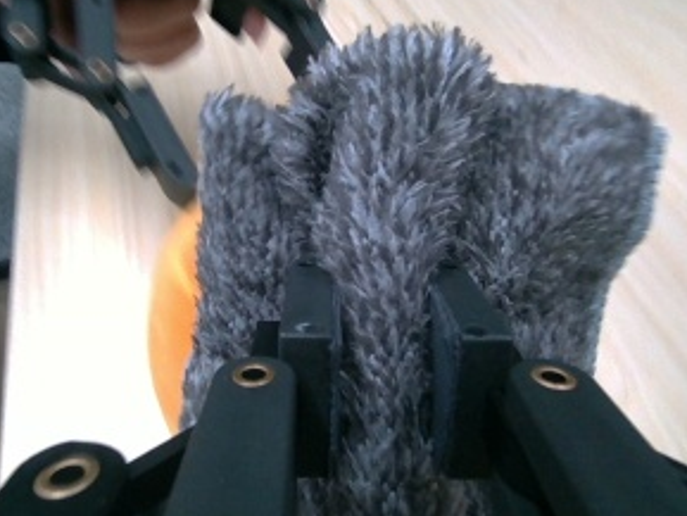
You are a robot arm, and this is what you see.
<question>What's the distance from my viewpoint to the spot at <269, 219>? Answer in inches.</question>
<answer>Around 3.6 in.</answer>
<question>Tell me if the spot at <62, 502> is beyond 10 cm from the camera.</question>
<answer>No.</answer>
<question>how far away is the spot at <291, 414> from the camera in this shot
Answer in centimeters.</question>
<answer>Around 6.1 cm.</answer>
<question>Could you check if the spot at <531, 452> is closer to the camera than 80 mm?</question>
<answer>Yes.</answer>
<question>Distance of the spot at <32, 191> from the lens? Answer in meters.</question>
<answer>Around 0.275 m.</answer>
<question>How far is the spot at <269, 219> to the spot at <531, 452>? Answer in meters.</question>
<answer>Around 0.054 m.</answer>
